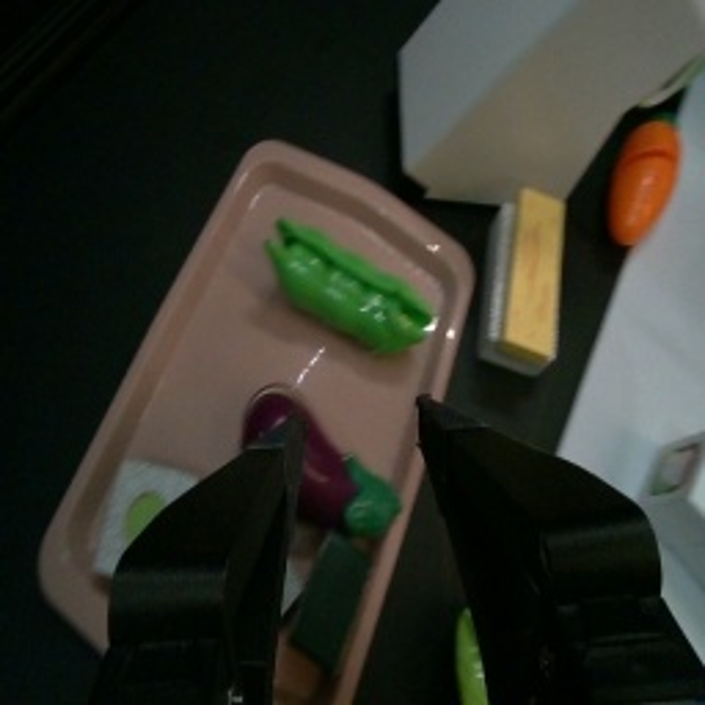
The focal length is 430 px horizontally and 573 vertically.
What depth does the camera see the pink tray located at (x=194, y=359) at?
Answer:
33.1 centimeters
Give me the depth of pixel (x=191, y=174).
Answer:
37.6 centimeters
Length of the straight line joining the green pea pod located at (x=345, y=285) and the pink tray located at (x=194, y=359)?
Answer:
12.4 centimeters
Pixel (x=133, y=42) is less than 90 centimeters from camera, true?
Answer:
Yes
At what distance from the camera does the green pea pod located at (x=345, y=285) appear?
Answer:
31.6 centimeters
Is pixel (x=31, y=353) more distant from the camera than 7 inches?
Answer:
Yes
